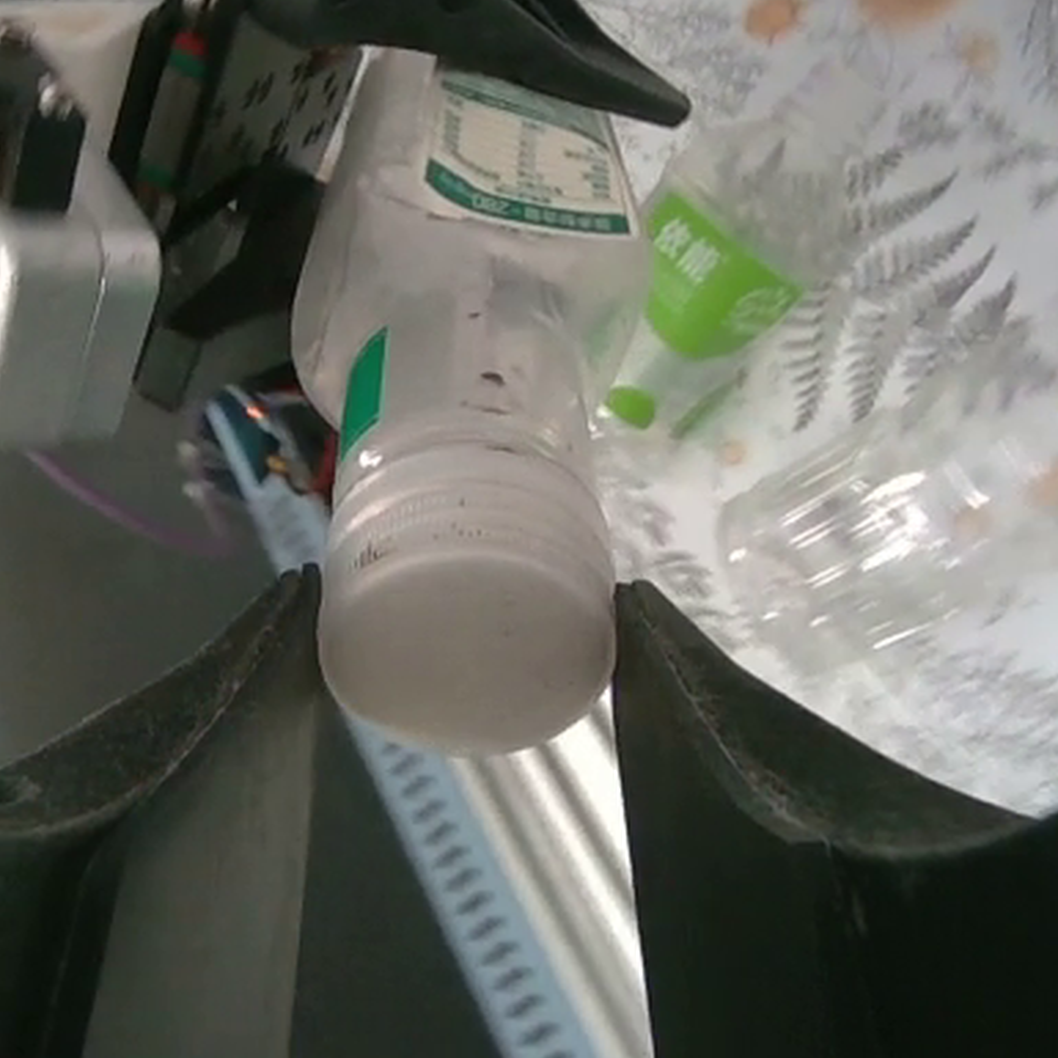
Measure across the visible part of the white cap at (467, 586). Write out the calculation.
Actual span ≈ 4.3 cm
Edges: (467, 446), (467, 754)
Span in the image = 754 − 446 = 308 px
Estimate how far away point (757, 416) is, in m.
0.403
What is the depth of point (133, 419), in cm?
65.9
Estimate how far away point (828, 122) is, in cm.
40.0
